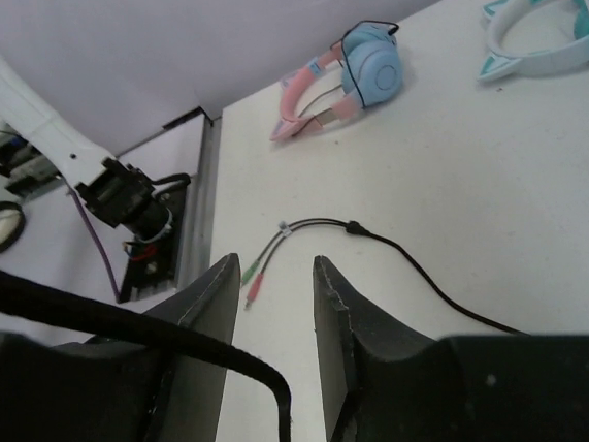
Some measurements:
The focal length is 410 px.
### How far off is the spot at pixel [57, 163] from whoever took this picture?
50.0 cm.

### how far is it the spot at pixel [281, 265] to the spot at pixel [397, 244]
14.2 cm.

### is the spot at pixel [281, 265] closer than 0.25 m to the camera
No.

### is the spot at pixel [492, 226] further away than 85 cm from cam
No.

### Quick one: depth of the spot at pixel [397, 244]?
43.2 cm.

